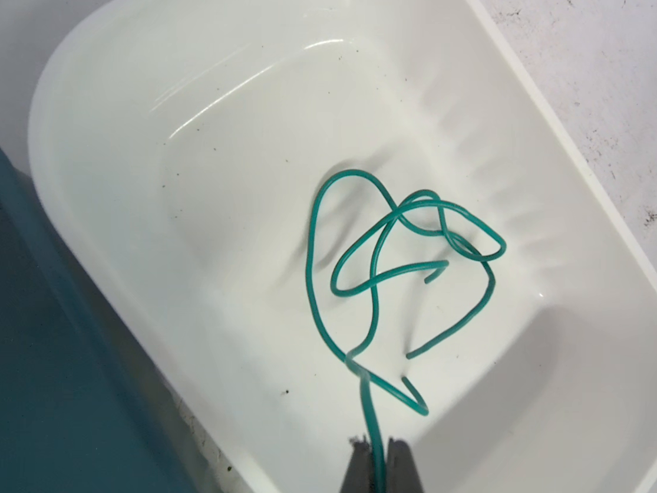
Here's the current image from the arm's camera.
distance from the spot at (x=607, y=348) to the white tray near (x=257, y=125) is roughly 0.195 meters
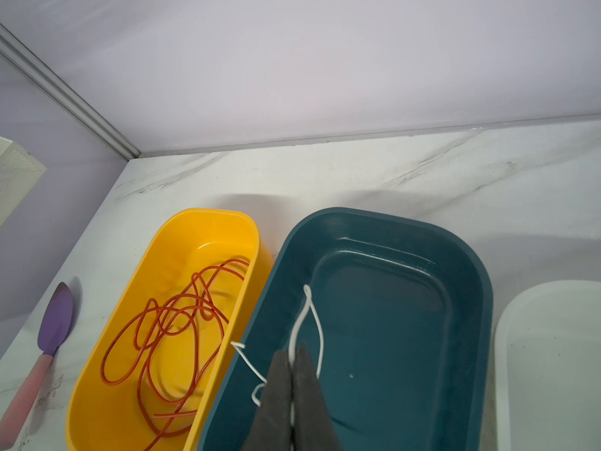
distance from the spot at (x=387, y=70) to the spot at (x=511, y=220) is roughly 0.204 meters
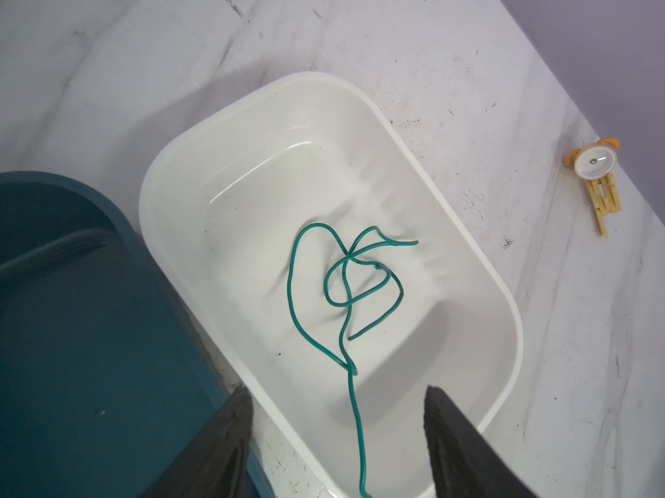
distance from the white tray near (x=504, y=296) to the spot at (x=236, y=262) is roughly 0.195 meters
